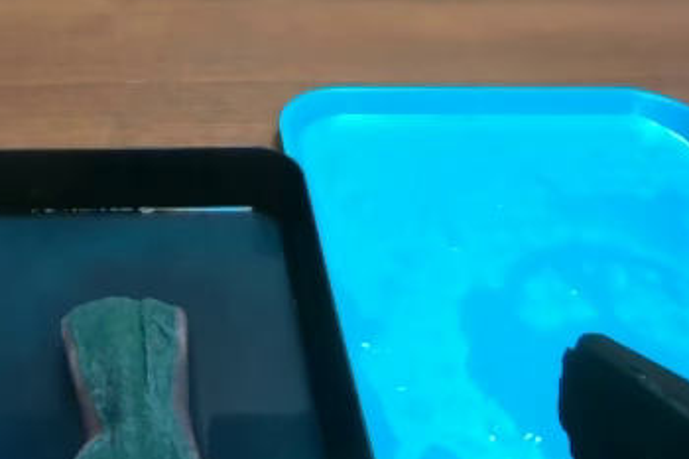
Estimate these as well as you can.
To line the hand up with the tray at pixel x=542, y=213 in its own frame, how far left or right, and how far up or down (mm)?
Right by 166 mm, down by 130 mm.
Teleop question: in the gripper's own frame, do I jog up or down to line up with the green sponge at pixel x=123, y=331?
Down.
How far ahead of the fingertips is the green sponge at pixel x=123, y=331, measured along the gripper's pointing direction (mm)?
Roughly 121 mm.
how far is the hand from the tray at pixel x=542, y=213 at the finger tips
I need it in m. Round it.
Roughly 0.32 m.
